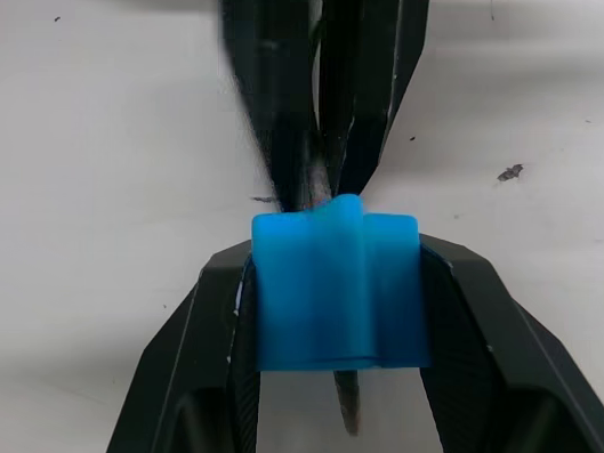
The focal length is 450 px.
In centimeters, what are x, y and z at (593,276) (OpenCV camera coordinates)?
(6.8, 1.2, 10.5)

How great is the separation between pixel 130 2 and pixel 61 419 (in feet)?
0.331

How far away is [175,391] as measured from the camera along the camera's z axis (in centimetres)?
5.8

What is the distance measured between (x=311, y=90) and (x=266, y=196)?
0.032 m

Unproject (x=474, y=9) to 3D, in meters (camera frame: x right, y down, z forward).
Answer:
(0.047, -0.059, 0.121)

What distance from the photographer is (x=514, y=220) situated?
0.108m

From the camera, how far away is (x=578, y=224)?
4.28 inches

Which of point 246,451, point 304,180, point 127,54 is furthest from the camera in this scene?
point 127,54

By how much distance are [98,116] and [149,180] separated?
0.070ft

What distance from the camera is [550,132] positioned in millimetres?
114

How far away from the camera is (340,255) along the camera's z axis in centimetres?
7.7

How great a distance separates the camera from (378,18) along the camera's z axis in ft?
0.251

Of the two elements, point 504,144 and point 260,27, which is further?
point 504,144

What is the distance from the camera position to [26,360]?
0.303ft

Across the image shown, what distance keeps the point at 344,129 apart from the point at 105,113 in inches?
2.43

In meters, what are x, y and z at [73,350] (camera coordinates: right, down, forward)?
(-0.049, 0.026, 0.094)

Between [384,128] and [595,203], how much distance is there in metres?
0.066

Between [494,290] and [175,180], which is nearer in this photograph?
[494,290]

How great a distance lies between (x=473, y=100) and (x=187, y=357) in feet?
0.308

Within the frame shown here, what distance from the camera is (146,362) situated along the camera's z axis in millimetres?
62

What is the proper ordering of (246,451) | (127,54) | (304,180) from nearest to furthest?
1. (246,451)
2. (304,180)
3. (127,54)

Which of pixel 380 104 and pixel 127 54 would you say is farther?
pixel 127 54

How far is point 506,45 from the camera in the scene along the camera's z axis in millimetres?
119
